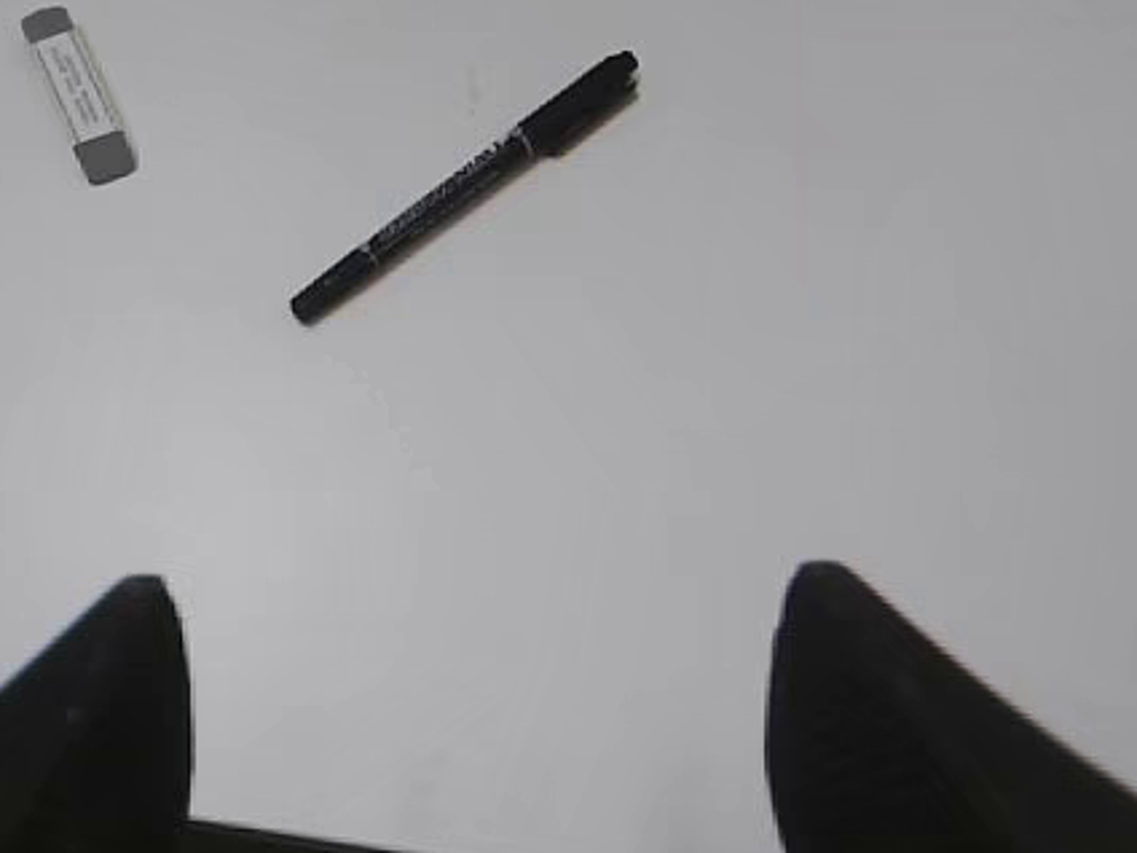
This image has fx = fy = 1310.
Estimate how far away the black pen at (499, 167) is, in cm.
41.7
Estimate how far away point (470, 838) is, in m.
0.31
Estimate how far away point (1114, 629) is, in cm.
33.9
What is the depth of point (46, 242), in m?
0.39
